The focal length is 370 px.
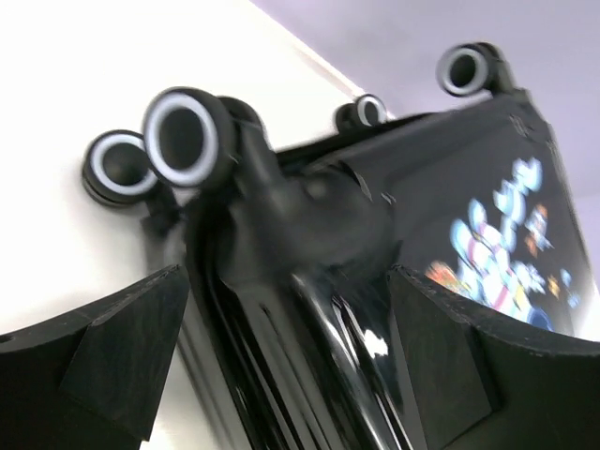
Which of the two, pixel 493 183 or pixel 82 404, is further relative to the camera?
pixel 493 183

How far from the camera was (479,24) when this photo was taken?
1.291 ft

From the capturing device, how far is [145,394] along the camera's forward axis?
11.0cm

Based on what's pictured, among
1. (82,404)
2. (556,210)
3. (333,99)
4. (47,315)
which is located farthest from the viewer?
(333,99)

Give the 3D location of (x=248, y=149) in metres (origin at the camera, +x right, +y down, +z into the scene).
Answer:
(-0.024, -0.038, 0.179)

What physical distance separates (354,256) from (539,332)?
0.11 meters

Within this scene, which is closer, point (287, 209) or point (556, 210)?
point (287, 209)

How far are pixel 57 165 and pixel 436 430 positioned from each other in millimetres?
295

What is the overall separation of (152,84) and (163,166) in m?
0.18

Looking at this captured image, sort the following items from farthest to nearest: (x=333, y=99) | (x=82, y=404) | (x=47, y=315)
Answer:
(x=333, y=99) → (x=47, y=315) → (x=82, y=404)

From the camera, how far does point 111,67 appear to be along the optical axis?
12.12 inches

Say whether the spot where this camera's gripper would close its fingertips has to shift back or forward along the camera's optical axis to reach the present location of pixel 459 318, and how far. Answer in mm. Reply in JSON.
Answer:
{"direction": "back", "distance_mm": 62}

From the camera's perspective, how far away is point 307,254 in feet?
0.57

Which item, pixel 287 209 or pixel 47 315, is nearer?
pixel 287 209

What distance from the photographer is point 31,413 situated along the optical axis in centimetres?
6.5

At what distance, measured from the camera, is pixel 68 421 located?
74 mm

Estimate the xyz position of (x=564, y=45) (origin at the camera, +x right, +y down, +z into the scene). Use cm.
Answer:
(29.5, -20.1, 39.7)

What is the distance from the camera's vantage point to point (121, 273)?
290 mm

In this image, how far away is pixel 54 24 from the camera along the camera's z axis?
0.28 metres

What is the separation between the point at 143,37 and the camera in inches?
13.03

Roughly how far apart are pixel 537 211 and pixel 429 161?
15.7 centimetres

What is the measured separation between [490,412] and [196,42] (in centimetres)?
39.8

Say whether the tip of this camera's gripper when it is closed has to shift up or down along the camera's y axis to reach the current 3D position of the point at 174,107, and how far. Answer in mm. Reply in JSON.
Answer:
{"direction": "up", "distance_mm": 75}

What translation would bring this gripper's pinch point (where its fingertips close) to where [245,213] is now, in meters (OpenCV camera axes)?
(-0.021, -0.023, 0.036)

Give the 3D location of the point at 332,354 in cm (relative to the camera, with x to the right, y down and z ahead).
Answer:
(1.6, 5.9, 16.9)

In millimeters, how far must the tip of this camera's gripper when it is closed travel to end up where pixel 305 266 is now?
24
